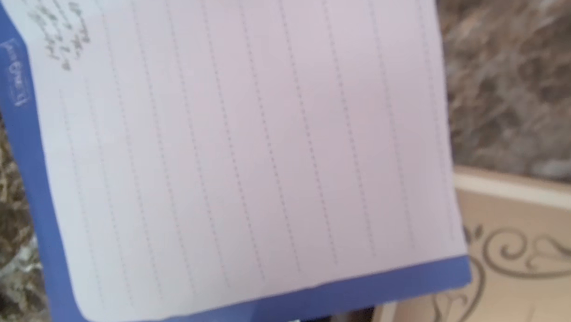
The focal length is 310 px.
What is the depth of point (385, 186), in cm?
7.8
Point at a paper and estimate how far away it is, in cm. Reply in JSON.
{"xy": [219, 6], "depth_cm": 7.5}
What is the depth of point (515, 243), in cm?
7.9
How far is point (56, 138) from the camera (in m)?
0.092
